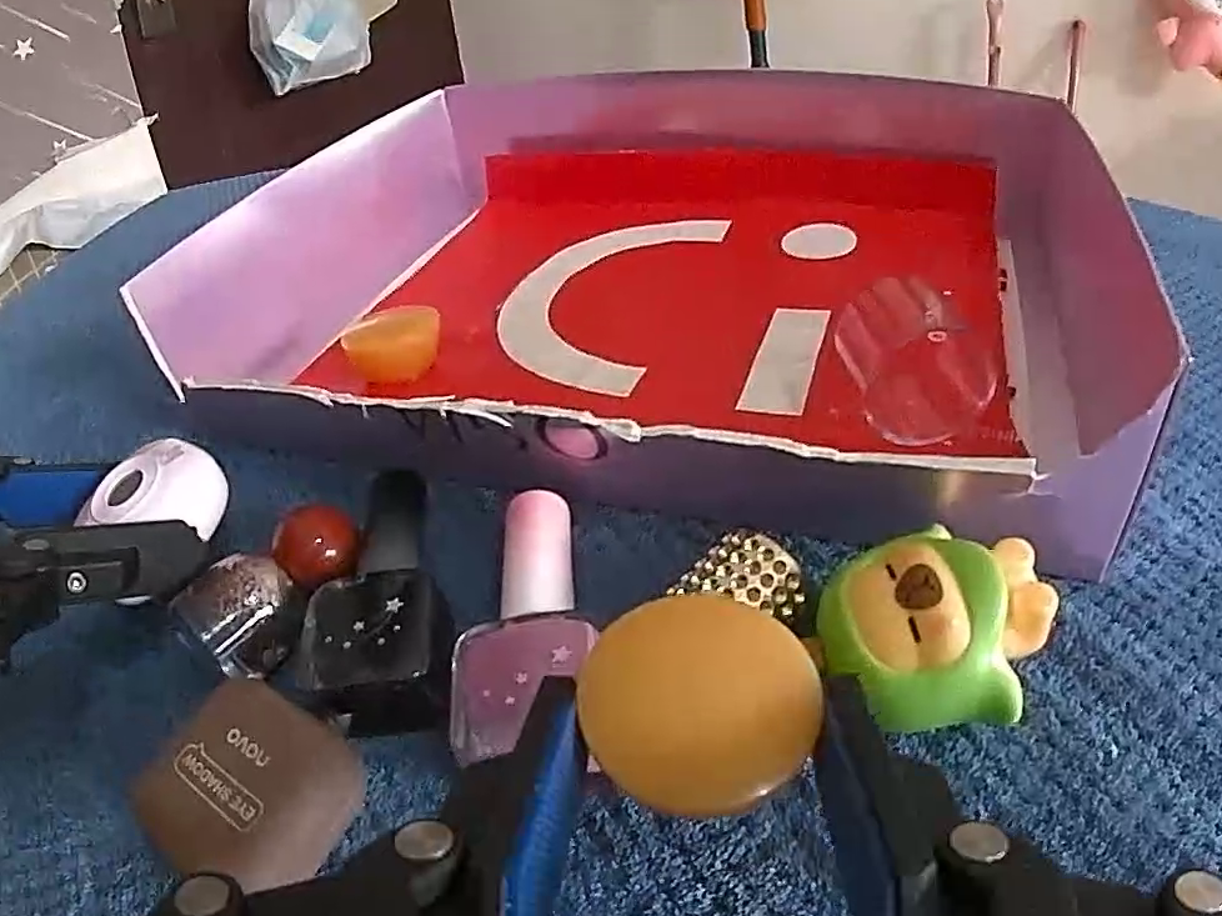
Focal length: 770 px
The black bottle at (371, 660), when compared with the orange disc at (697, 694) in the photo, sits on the left.
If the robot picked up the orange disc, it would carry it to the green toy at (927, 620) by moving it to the right in the frame.
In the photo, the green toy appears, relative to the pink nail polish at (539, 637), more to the right.
